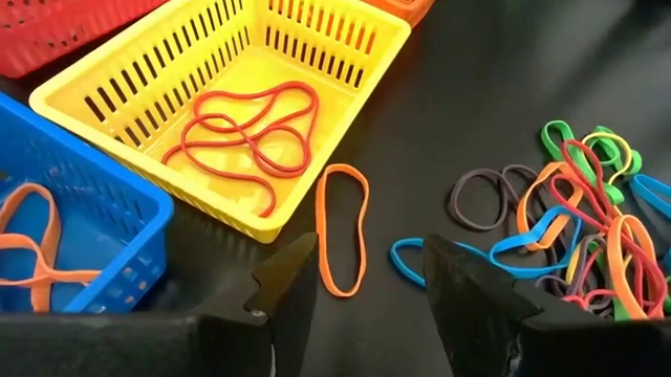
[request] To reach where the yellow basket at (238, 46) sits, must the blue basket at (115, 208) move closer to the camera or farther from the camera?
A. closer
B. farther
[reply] B
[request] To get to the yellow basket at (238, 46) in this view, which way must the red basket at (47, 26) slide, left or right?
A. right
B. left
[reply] A
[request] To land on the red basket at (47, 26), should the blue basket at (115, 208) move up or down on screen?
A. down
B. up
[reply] B
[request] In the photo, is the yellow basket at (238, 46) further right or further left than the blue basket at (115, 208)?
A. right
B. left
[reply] A
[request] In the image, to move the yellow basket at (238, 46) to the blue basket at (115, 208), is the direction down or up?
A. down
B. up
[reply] A
